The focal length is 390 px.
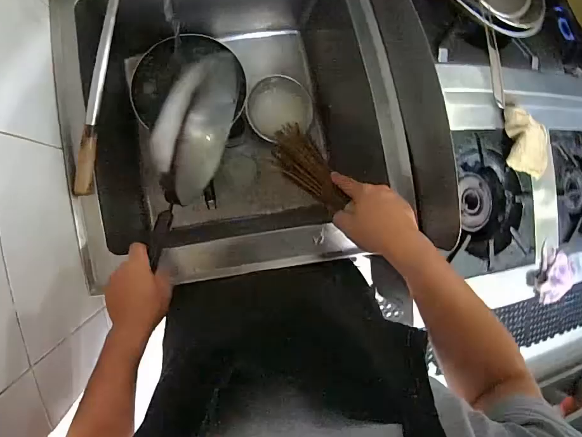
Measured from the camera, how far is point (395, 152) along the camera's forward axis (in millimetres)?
694

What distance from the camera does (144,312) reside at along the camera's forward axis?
48.6 centimetres

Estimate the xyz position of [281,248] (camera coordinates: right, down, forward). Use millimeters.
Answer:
(-16, 50, 649)

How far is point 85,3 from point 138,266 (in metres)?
0.505

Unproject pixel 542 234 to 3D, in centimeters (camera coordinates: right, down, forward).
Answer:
(61.8, 2.0, 80.2)

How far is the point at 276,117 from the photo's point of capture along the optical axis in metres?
1.036

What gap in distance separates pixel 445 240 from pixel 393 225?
145 millimetres

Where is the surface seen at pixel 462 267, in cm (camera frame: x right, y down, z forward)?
(37.0, 9.2, 77.0)

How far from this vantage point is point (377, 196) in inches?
21.35

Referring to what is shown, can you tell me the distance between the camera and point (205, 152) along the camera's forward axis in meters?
0.736

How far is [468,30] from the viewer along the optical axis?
2.119 feet

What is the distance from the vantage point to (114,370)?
427mm

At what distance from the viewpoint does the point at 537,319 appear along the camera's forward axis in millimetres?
1775

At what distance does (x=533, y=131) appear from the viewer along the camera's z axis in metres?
0.755
